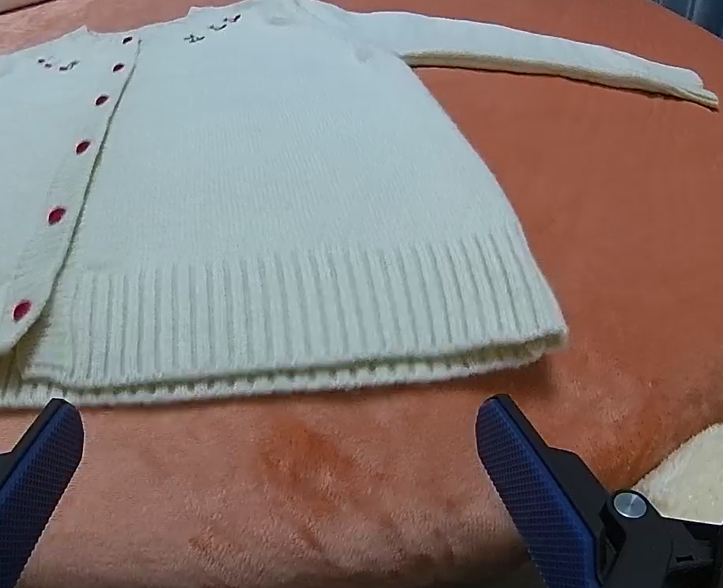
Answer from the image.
Input: Which of the spot at pixel [127, 419] and the spot at pixel [179, 114] is at the greater distance from the camera? Use a full sentence.
Output: Comparing the spot at pixel [127, 419] with the spot at pixel [179, 114], the object at greater depth is the spot at pixel [179, 114].
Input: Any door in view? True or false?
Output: false
Input: I'd like the distance from the camera to the spot at pixel [554, 3]. Use a full sentence.
Output: Seen from the camera, the spot at pixel [554, 3] lies at a depth of 69.5 cm.
Input: How far is the orange blanket at [674, 227] from where the picture was taken? Use a full sentence.
Output: Relative to the camera, the orange blanket at [674, 227] sits at a depth of 28.1 cm.
